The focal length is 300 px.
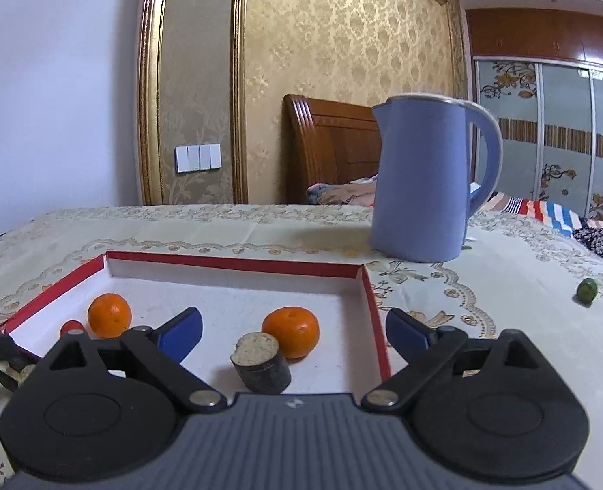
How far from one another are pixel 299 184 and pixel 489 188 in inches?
37.53

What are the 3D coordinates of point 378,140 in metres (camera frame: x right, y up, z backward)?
(0.429, 0.573, -1.574)

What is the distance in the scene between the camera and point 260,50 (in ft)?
3.56

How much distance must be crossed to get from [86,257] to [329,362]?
1.351 feet

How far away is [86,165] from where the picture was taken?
32.21 inches

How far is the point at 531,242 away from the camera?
1.529ft

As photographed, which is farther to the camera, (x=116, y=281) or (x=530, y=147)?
(x=530, y=147)

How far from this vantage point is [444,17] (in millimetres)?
2007

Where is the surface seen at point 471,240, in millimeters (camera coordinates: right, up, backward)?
(297, 6, -472)

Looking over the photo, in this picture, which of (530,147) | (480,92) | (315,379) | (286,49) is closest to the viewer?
(315,379)

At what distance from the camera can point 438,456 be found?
3.9 centimetres

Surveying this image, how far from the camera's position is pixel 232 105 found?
1.04 meters

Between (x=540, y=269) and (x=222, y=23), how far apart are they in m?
1.23

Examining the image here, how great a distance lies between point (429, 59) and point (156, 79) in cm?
209.8

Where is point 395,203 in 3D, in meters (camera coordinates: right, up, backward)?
(0.133, 0.058, -0.409)

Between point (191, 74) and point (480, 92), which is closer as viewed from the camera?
point (191, 74)

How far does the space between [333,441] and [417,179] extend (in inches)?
15.32

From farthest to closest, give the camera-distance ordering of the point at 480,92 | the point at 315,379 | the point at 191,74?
the point at 480,92 > the point at 191,74 > the point at 315,379

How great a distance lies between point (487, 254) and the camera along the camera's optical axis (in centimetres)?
41.6

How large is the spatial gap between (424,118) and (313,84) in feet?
3.72

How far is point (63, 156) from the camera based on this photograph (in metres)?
0.74

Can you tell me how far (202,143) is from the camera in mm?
1008

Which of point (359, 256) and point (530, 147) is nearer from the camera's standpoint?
point (359, 256)
